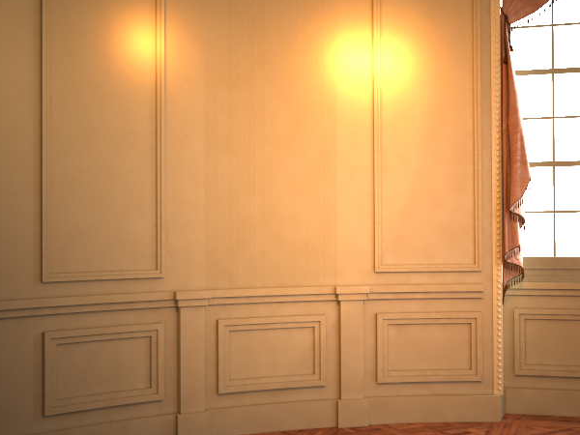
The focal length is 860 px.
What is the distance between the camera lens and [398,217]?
549cm

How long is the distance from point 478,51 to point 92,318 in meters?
2.89

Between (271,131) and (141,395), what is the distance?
1.75 meters

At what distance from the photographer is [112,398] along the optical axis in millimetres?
4921

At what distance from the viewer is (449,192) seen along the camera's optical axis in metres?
5.49

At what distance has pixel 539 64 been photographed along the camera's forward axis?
222 inches

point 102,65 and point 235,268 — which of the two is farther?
point 235,268

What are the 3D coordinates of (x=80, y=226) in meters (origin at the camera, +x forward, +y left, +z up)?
(4.85, 1.14, -0.05)

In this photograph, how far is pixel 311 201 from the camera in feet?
17.8

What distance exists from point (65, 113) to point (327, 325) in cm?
201

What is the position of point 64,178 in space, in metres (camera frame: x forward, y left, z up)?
(4.80, 1.22, 0.21)

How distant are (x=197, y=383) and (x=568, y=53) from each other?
320 cm

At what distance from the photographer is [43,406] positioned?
470 cm

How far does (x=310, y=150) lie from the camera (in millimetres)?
5431

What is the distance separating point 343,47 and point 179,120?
3.80 feet

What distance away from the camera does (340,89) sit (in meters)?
5.47

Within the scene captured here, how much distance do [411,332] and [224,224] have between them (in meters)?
1.38

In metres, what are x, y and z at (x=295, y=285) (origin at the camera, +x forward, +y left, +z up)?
(5.39, -0.04, -0.43)

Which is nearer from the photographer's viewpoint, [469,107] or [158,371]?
[158,371]

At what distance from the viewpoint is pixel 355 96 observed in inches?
216
